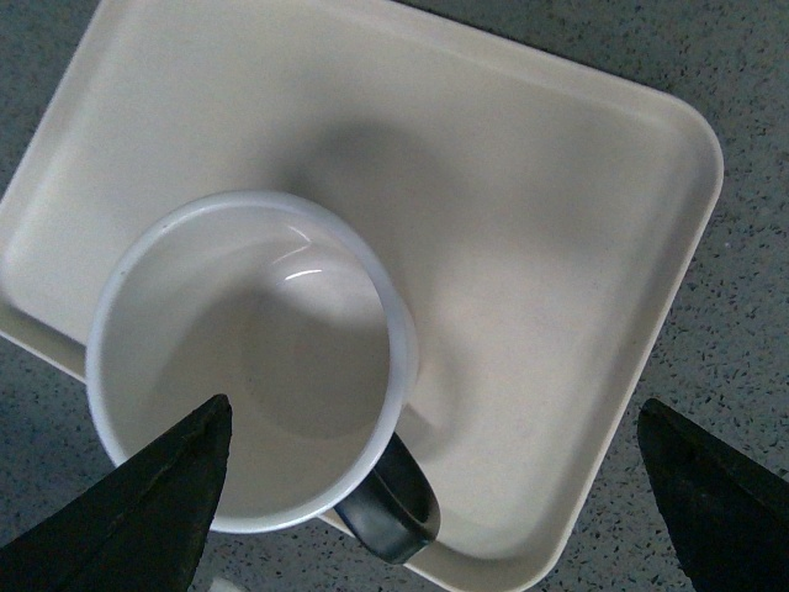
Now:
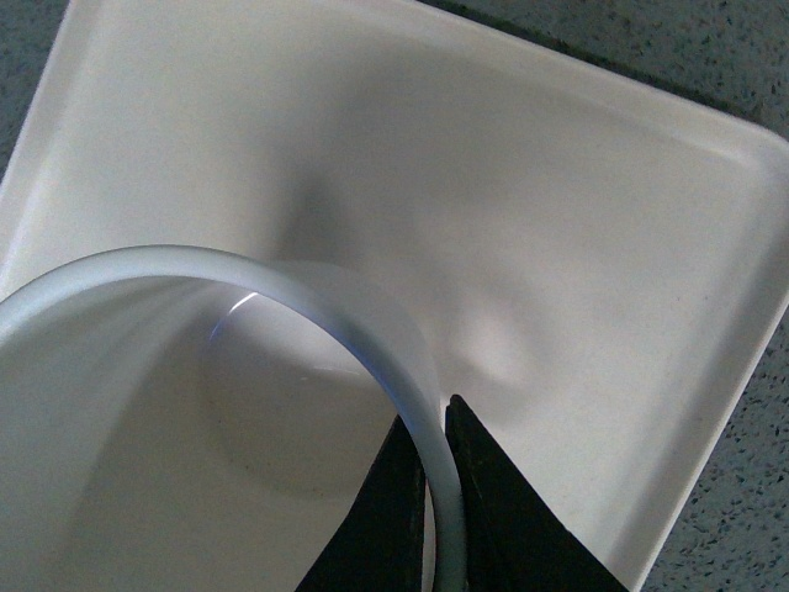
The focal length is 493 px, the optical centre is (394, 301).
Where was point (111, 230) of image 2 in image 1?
[120, 191]
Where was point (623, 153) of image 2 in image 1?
[562, 122]
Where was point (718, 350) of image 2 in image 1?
[648, 284]
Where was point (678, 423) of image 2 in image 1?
[617, 349]
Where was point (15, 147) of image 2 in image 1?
[41, 120]
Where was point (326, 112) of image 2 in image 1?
[313, 92]
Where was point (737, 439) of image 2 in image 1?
[669, 364]
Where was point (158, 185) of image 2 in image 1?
[164, 153]
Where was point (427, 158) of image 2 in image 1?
[397, 128]
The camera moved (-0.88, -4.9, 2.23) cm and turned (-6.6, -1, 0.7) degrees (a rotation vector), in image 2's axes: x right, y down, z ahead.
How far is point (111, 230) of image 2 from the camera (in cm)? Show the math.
In image 1: (120, 191)
Lens distortion: small
Without the rotation = (120, 191) rotated by (6.6, 1, -0.7) degrees = (121, 134)
Parallax in y = 134 - 230 = -96 px
Pixels from centre = 134 - 301 = -167 px
Depth = (focal length * move down - pixels from centre * move ahead) / parallax = (493 * (-4.9) - (-167) * 2.23) / (-96) = (-2415.7 - (-372.41)) / (-96) = -2043.29 / (-96) = 21.3 cm
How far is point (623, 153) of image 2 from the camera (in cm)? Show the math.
In image 1: (562, 122)
Lens distortion: small
Without the rotation = (562, 122) rotated by (6.6, 1, -0.7) degrees = (578, 51)
Parallax in y = 51 - 153 = -102 px
Pixels from centre = 51 - 301 = -250 px
Depth = (focal length * move down - pixels from centre * move ahead) / parallax = (493 * (-4.9) - (-250) * 2.23) / (-102) = (-2415.7 - (-557.5)) / (-102) = -1858.2 / (-102) = 18.2 cm
